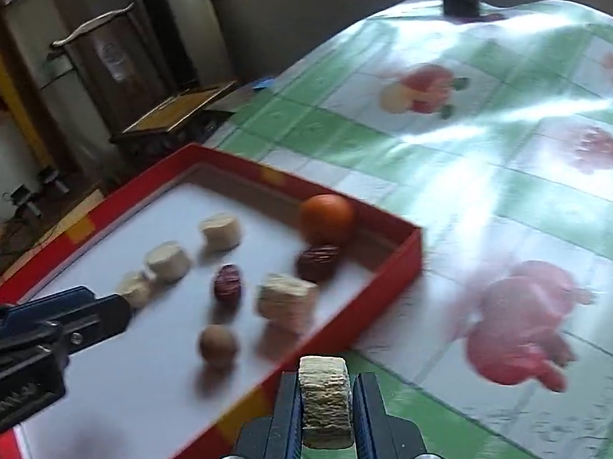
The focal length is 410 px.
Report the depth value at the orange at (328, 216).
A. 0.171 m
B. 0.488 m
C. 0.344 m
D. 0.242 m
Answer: D
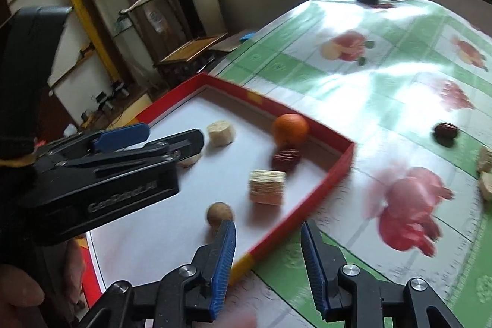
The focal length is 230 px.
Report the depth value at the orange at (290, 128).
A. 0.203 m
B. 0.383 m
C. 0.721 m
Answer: A
